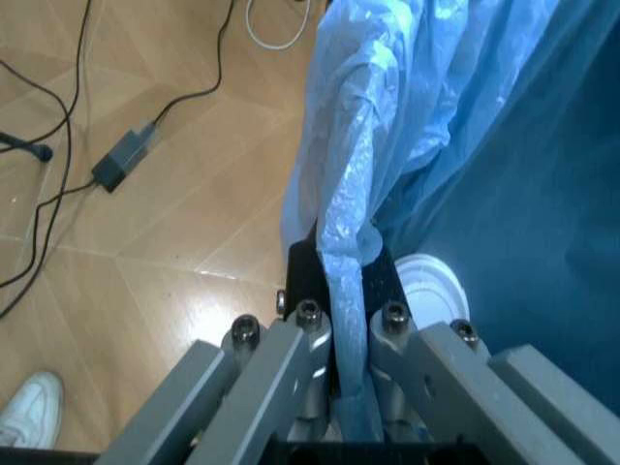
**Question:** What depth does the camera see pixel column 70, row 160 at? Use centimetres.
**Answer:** The depth is 78.3 centimetres.

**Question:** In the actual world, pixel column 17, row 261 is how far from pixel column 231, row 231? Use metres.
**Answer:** Roughly 0.476 metres in a straight line.

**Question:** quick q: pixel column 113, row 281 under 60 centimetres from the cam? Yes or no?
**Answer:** no

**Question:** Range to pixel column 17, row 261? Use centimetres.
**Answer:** Looks like 70.9 centimetres.

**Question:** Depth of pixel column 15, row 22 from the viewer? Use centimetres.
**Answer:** Maybe 84.7 centimetres.

